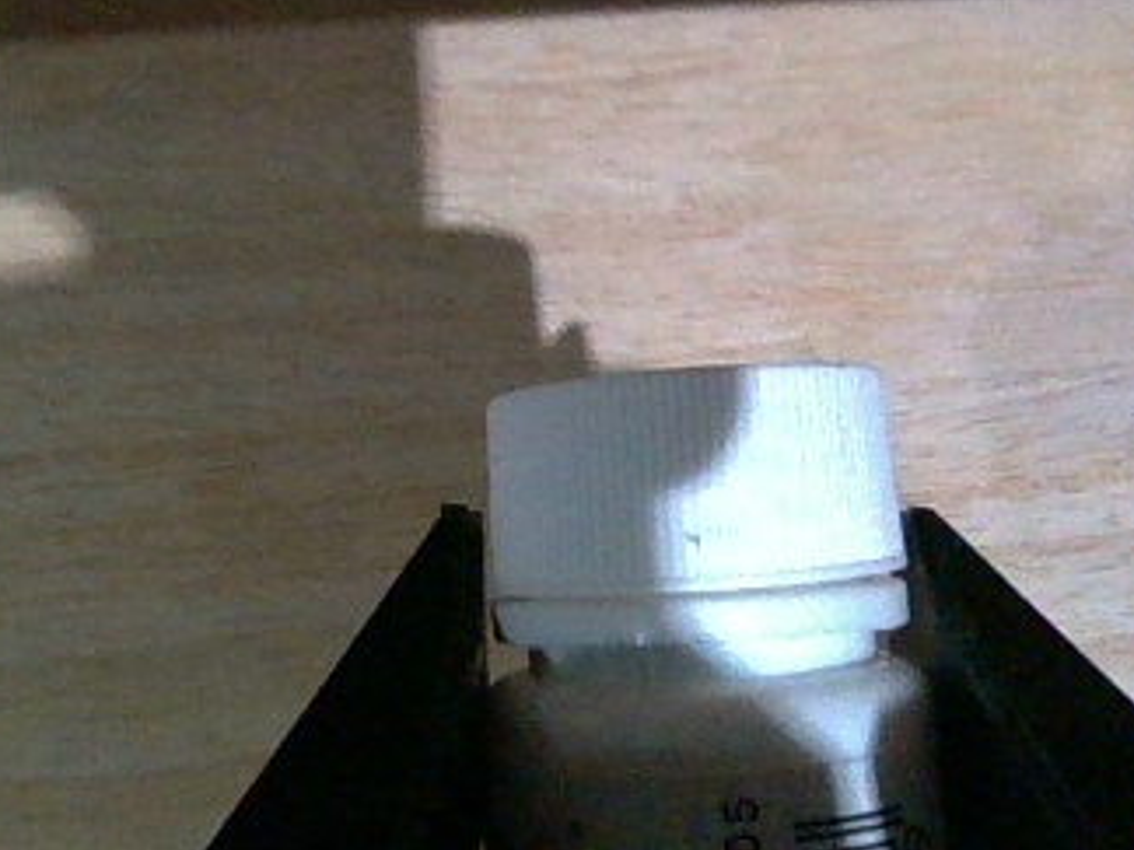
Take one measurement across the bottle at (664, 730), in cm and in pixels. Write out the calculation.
Real size ≈ 2.6 cm
Edges: (488, 740), (928, 716)
Apparent size = √((928 − 488)² + (740 − 716)²) = 441 px
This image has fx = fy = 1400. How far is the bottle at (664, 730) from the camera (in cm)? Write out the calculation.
Distance from the camera = focal length × real size / apparent size = 1400 × 2.6 / 441 = 8.3 cm
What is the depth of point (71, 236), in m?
0.201
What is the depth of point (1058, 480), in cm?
19.7
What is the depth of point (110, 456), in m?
0.191
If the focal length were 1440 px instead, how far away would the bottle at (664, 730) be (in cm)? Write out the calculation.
Distance from the camera = focal length × real size / apparent size = 1440 × 2.6 / 441 = 8.5 cm
